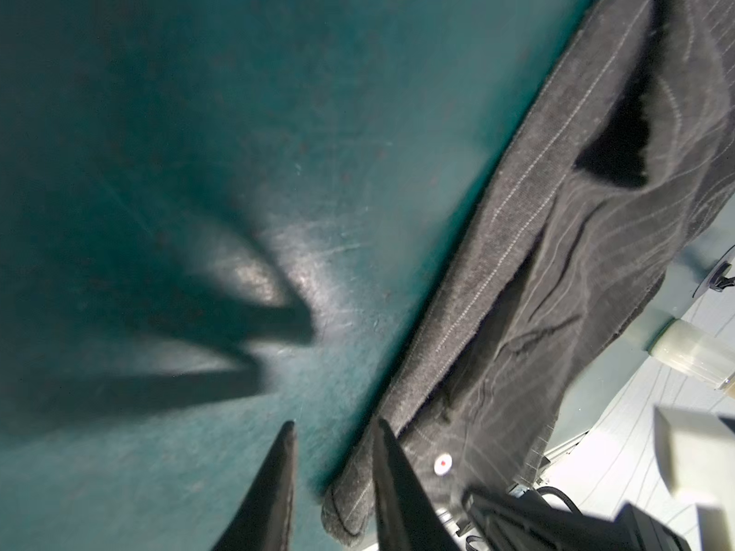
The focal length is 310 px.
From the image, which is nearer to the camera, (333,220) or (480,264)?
(333,220)

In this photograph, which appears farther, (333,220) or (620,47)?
(620,47)

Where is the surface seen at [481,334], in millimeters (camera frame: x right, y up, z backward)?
(48, -24, -139)

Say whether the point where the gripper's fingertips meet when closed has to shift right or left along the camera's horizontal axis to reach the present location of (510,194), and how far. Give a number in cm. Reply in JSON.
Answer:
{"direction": "right", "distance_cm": 5.9}

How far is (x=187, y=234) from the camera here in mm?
61

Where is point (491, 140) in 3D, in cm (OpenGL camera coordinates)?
(3.7, 3.9, -9.8)

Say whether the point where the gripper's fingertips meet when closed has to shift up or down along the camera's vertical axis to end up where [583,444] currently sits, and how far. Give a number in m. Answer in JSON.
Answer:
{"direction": "down", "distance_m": 0.247}

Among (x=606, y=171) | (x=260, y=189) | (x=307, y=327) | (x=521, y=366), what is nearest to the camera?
(x=260, y=189)

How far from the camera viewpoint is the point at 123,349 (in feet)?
0.21

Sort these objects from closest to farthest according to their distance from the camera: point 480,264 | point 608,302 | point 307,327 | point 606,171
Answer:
point 307,327
point 480,264
point 606,171
point 608,302

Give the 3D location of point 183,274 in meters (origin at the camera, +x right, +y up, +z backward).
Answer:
(-0.041, 0.000, -0.064)

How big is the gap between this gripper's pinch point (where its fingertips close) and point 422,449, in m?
0.08

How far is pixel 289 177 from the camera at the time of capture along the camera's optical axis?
6.7 centimetres

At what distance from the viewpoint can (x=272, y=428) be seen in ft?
0.35

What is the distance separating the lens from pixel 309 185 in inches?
2.79

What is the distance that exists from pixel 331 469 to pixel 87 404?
11.0 cm

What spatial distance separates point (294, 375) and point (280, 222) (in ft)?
0.17

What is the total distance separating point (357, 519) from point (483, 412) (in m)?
0.10

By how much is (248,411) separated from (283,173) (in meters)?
0.07

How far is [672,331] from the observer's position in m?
0.49

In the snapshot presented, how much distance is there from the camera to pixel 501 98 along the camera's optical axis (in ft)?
0.30

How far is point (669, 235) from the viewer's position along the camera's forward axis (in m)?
0.23

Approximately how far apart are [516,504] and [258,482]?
0.685 ft

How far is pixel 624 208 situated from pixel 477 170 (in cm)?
12.9

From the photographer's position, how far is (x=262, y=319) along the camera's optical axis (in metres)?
0.08

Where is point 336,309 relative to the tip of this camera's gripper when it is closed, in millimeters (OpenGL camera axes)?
(1, 39, -2)

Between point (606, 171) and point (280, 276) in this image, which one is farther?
point (606, 171)
